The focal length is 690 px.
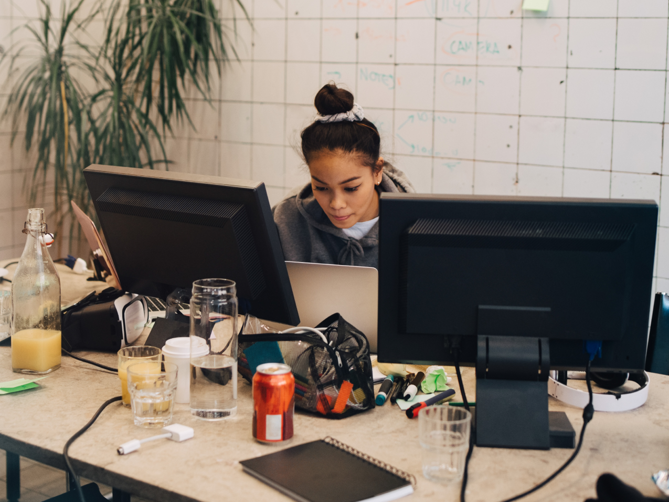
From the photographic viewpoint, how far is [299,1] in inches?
119

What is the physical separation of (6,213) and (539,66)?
2.58m

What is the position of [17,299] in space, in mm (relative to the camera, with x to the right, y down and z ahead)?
(-684, 105, 1456)

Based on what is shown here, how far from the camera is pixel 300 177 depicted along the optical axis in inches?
124

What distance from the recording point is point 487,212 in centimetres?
117

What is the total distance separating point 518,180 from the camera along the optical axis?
2735 millimetres

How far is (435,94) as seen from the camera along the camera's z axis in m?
2.81

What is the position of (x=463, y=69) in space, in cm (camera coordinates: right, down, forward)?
(51, -72, 274)

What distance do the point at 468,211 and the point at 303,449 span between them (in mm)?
483

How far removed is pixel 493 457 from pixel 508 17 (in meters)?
1.97

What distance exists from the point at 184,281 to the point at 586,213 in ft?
2.68

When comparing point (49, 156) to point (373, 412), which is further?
point (49, 156)

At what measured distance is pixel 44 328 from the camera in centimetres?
148

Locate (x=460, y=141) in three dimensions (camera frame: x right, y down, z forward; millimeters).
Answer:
(509, -441, 2797)

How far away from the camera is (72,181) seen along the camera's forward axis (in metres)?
3.25

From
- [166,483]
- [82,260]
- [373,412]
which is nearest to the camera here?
[166,483]

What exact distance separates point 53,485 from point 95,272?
2.63 feet

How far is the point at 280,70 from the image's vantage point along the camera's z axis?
3125 millimetres

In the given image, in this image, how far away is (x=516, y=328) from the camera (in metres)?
1.21

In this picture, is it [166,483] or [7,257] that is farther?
[7,257]

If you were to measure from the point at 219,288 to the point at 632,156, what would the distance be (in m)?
1.87

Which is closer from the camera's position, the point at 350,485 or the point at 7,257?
the point at 350,485

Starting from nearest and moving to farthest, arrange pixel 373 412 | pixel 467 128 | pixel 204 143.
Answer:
pixel 373 412 < pixel 467 128 < pixel 204 143
